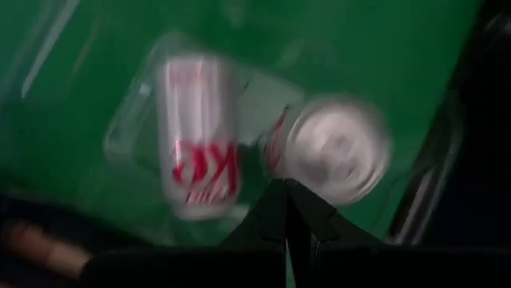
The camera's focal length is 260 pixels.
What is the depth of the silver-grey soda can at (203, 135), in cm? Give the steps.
True size: about 5.9 cm
Opposite edges: (159, 138), (235, 134)
Size in pixels = sqrt((235 - 159)^2 + (138 - 134)^2) = 76 px
Depth = focal length * true size / size in pixels = 260 * 5.9 / 76 = 20.2 cm
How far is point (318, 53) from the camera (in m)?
0.281
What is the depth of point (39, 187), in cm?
24.3
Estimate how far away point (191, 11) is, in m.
0.265
